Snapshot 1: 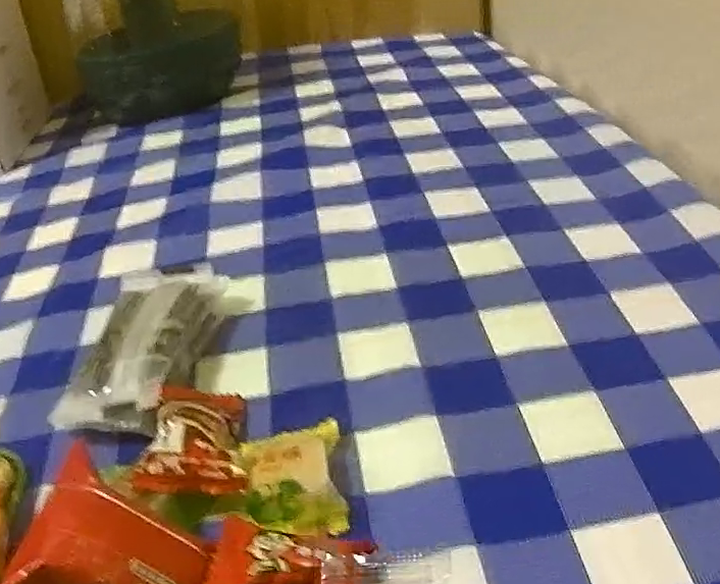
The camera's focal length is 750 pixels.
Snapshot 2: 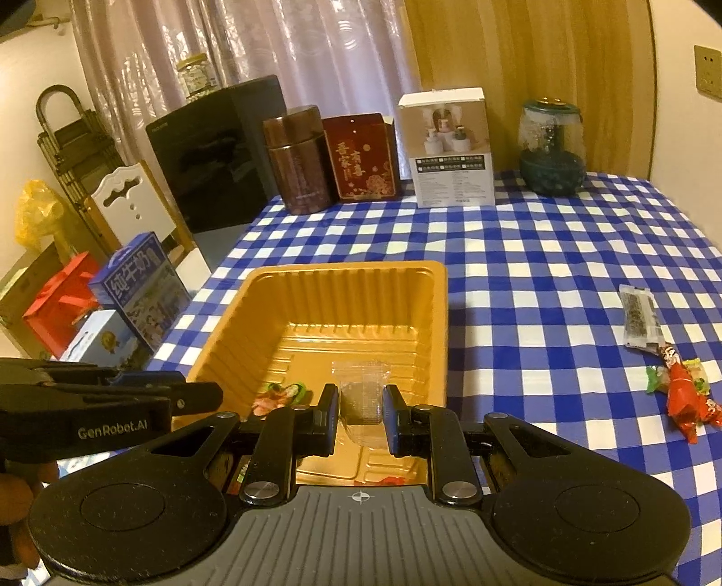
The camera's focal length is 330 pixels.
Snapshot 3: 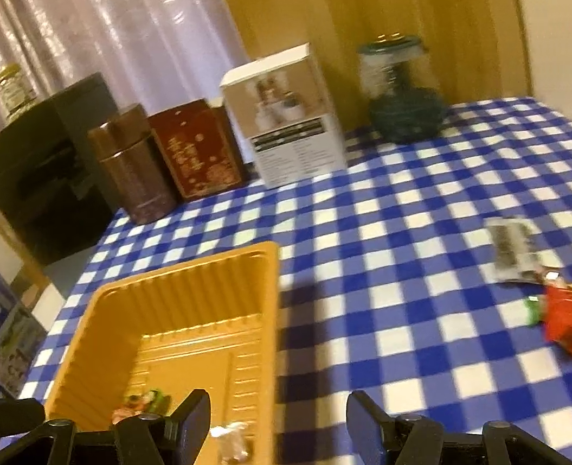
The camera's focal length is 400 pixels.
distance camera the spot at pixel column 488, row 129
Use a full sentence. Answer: The depth of the spot at pixel column 488, row 129 is 58.6 cm.
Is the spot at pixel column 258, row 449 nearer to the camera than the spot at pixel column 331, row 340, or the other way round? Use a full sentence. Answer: Measured from the camera, the closer of the spot at pixel column 331, row 340 and the spot at pixel column 258, row 449 is the spot at pixel column 258, row 449.
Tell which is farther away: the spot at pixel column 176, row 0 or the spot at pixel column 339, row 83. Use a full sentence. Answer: Between the spot at pixel column 339, row 83 and the spot at pixel column 176, row 0, the one that lies farther from the camera is the spot at pixel column 176, row 0.
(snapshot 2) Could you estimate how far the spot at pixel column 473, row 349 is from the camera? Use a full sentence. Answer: By my estimate, the spot at pixel column 473, row 349 is 31.3 cm from the camera.
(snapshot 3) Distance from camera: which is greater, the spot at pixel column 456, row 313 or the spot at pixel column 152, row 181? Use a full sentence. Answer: Comparing the spot at pixel column 456, row 313 with the spot at pixel column 152, row 181, the object at greater depth is the spot at pixel column 152, row 181.
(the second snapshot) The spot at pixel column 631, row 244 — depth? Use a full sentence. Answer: From where the picture was taken, the spot at pixel column 631, row 244 is about 36.5 cm away.
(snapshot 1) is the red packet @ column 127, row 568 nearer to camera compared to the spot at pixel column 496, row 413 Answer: Yes.
